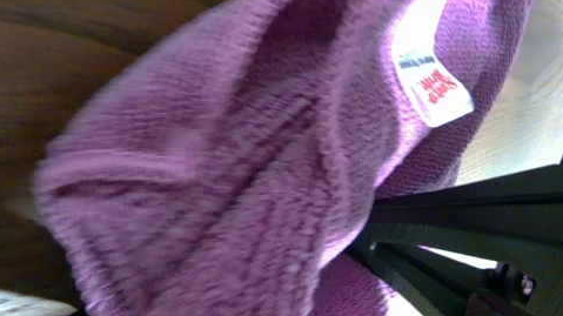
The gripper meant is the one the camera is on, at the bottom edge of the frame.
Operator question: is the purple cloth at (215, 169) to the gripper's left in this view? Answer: yes
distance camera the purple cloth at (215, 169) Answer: around 83 mm
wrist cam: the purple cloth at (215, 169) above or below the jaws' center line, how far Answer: up 36 mm
